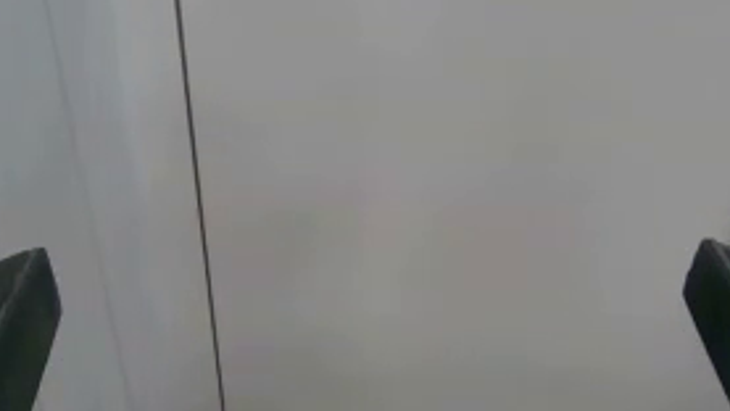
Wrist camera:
How far into the scene is point <631, 122>, counting from the camera (millimetres)? Roughly is fine.
=> 456 millimetres or so.
For the log: distance between point <264, 251> and point <636, 14> (millimetres)? Roughly is fine.
=> I get 226 millimetres.
What's the depth of point <636, 14> in this frame (millimetres)? Roughly is fine.
=> About 428 millimetres.
How far off is point <702, 61> from whoever took this picture (millimetres)? Roughly is fine.
=> 441 millimetres, roughly.
the camera and point <617, 359> more than 780 millimetres apart?
=> No
What depth does the camera see point <264, 251> at (millimetres)? Roughly is fine.
=> Approximately 485 millimetres.
Give me the depth of point <639, 19>. Measure in millimetres. Roughly is fine.
=> Depth: 429 millimetres.
